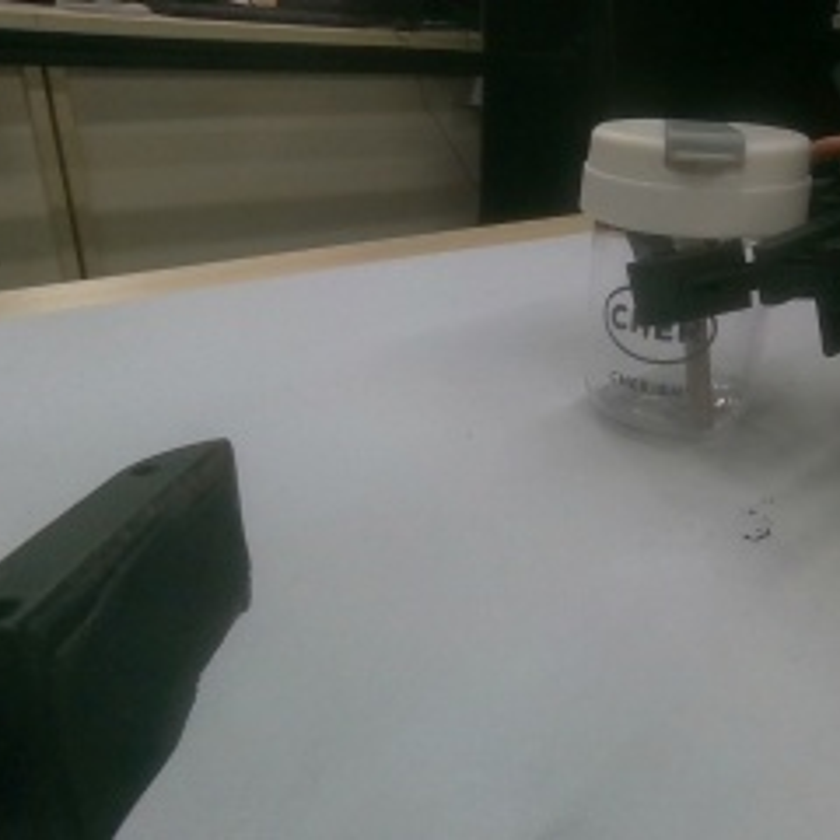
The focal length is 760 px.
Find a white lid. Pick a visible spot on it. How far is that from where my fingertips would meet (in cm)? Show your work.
Where the fingertips would meet: at (583, 470), depth ≈ 11.4 cm
White lid: at (684, 180), depth ≈ 25.2 cm
Forward = object depth − fingertip depth = 25.2 − 11.4 = 13.8 cm
Right of the fingertips ≈ 4.5 cm
Down from the fingertips ≈ -8.7 cm
Distance = √(forward² + right² + down²) = √(13.8² + 4.5² + (-8.7)²) = 16.9 cm
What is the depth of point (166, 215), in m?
1.458
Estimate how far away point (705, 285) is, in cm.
25.3
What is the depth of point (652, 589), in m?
0.234
